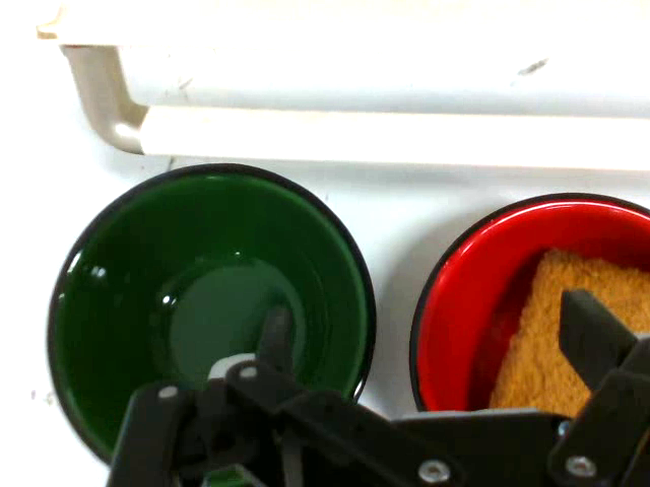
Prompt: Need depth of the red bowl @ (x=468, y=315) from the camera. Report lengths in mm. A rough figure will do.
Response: 338 millimetres

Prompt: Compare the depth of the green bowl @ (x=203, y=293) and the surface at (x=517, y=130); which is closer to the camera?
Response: The surface at (x=517, y=130)

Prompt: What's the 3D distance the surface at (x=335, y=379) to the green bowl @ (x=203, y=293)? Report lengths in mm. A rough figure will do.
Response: 93 millimetres

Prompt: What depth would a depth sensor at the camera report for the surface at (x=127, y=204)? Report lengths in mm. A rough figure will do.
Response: 305 millimetres

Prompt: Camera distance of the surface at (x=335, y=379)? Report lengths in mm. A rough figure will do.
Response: 311 millimetres

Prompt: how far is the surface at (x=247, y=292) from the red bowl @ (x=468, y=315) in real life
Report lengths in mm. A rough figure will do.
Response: 124 millimetres

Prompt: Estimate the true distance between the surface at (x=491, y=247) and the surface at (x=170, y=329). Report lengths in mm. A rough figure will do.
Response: 182 millimetres

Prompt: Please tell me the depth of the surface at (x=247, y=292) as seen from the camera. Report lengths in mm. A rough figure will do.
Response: 350 millimetres

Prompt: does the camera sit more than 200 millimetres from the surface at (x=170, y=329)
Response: Yes

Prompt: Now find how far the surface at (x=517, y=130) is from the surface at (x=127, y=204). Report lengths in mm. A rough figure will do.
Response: 186 millimetres

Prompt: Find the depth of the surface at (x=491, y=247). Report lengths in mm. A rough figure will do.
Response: 322 millimetres

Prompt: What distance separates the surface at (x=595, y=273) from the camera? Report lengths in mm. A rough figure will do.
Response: 332 millimetres

